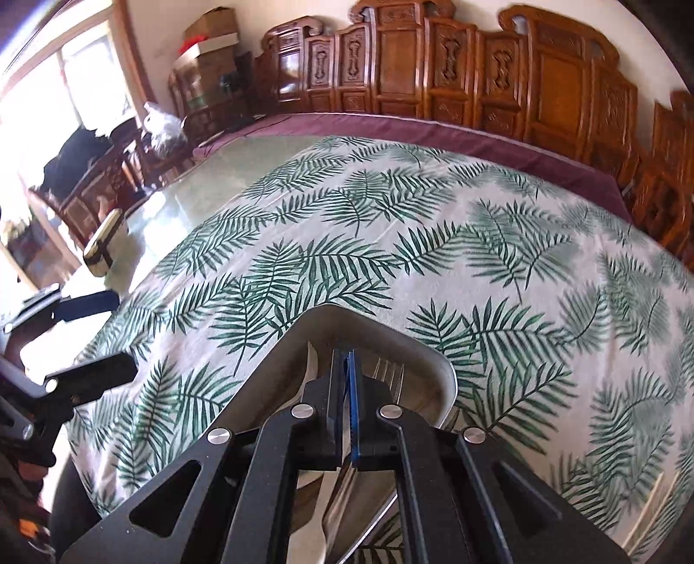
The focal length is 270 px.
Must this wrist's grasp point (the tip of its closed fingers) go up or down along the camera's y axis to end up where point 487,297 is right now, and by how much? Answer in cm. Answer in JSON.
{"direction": "up", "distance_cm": 3.2}

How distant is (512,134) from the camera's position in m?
0.757

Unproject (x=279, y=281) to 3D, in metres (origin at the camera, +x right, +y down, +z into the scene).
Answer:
(-0.074, -0.012, 0.295)

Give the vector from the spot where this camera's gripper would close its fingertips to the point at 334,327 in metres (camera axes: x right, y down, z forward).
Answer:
(-0.010, -0.010, 0.074)

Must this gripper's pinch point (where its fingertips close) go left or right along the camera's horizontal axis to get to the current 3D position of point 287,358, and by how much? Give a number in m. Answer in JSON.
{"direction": "left", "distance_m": 0.044}

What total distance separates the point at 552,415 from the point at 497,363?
74mm

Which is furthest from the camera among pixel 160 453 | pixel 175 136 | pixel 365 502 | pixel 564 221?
pixel 175 136

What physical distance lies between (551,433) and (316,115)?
1492 mm

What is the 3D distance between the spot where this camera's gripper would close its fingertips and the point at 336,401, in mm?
41

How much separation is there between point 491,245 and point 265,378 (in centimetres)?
28.1

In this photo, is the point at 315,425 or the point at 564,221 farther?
the point at 564,221

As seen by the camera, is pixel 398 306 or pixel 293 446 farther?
pixel 398 306

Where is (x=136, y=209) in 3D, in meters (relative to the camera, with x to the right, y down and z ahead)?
(-0.615, -0.244, 0.579)

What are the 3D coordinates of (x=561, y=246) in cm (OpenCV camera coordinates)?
(28.8, -6.1, 26.6)

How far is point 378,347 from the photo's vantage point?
19.7 cm

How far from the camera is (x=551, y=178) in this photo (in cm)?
56.2

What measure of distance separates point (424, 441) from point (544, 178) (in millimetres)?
833

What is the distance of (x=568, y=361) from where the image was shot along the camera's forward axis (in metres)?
0.181

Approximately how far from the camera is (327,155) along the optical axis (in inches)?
19.80

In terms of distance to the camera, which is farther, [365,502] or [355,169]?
[355,169]

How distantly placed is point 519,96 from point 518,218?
0.838 meters

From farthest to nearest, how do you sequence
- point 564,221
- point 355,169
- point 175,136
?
point 175,136 > point 355,169 > point 564,221

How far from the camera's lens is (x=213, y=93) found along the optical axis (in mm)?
1197

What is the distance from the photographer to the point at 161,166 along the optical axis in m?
1.238

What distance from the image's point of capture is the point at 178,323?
0.911ft

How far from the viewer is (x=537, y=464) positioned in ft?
0.447

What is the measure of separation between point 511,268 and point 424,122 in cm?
92.5
